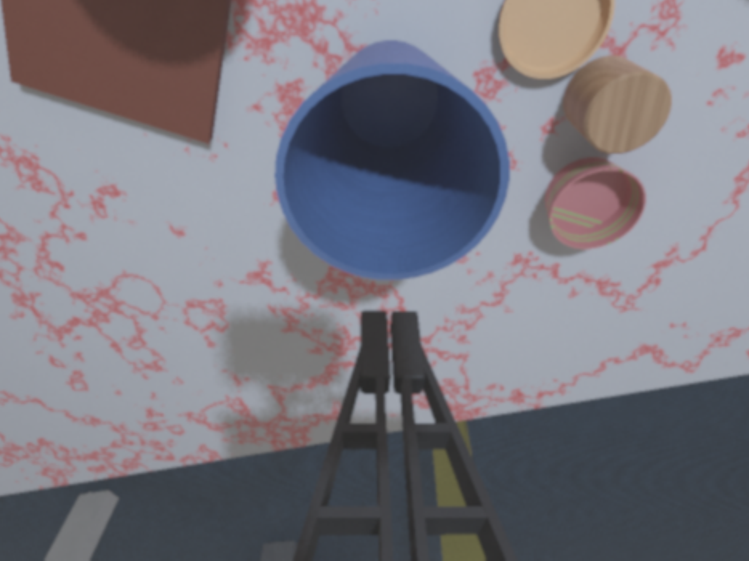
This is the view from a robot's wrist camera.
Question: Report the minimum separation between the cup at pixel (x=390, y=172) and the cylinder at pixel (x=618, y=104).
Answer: 5.8 cm

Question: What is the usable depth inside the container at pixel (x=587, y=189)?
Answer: 1.7 cm

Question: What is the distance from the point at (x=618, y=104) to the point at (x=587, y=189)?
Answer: 6.5 cm

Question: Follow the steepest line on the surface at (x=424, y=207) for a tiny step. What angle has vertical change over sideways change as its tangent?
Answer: 83°

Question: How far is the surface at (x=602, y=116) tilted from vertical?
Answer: 90°

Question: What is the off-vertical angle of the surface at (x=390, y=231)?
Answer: 7°

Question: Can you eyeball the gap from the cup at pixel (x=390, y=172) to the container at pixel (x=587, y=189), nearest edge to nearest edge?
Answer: 7.1 cm

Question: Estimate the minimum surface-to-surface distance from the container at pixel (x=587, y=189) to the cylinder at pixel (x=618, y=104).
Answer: 1.3 cm

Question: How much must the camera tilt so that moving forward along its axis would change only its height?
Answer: 37°

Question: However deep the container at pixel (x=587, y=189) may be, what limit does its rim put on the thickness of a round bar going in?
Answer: 4.8 cm

